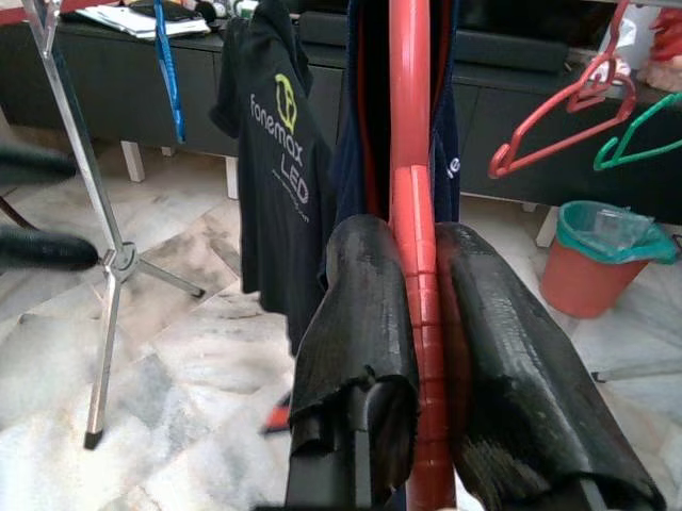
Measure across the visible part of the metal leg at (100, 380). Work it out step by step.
Real size ≈ 34.7 cm
Edge pixels: (91, 448), (115, 275)
Apparent size = √((115 − 91)² + (448 − 275)²) = 175 px
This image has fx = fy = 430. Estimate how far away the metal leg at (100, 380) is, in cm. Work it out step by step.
Distance = focal length × real size ÷ apparent size = 430 × 34.7 ÷ 175 = 85.3 cm
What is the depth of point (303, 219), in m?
0.540
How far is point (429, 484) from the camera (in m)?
0.070
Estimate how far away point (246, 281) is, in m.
0.826
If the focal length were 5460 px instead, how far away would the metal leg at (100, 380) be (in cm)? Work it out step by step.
Distance = focal length × real size ÷ apparent size = 5460 × 34.7 ÷ 175 = 1082.6 cm
